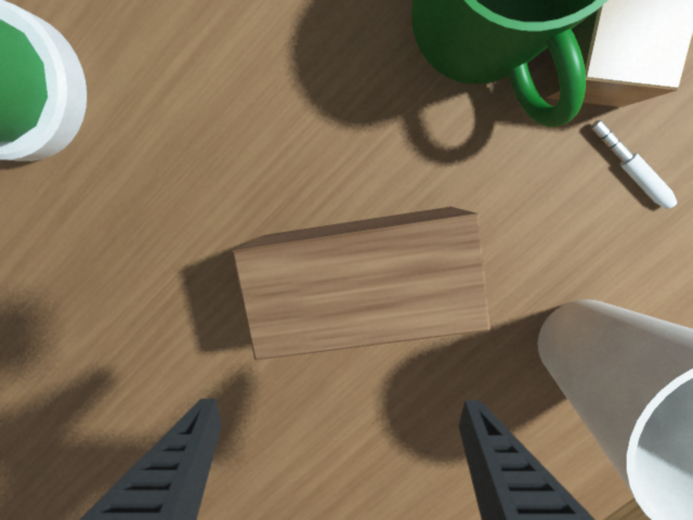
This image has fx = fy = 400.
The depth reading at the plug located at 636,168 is 24 cm.
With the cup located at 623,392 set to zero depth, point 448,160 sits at 8 cm.
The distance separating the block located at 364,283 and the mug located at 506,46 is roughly 12 cm.
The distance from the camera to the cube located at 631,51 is 19 cm.
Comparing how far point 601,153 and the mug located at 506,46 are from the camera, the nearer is the mug located at 506,46.
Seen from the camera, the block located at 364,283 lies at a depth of 20 cm.
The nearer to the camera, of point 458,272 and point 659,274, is point 458,272.
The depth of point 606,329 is 21 cm.
